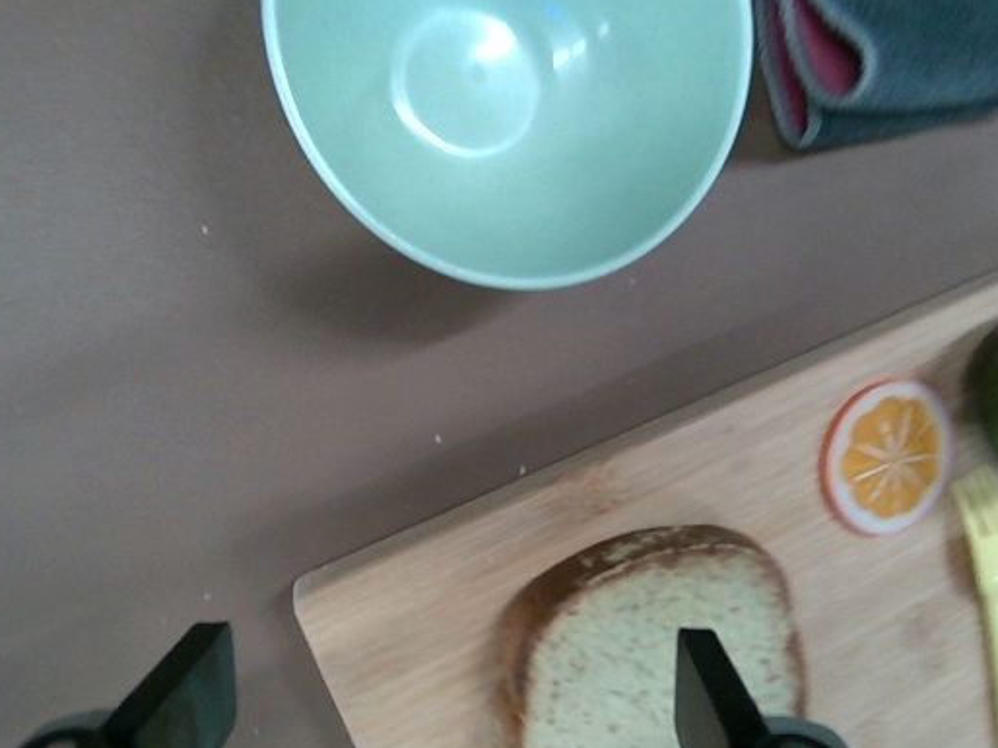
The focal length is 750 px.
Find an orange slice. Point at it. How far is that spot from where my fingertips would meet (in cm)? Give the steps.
Where the fingertips would meet: pixel (462, 646), depth ≈ 16.4 cm
Orange slice: pixel (888, 438), depth ≈ 27.4 cm
Ahead = object depth - fingertip depth = 27.4 - 16.4 = 11.0 cm
Right of the fingertips ≈ 14.9 cm
Down from the fingertips ≈ -3.6 cm
Distance = √(ahead² + right² + down²) = √(11.0² + 14.9² + (-3.6)²) = 18.9 cm
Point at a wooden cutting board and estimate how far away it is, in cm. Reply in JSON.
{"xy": [397, 620], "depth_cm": 23.5}
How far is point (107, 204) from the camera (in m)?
0.205
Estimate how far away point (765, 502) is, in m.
0.268
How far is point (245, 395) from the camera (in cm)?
22.3
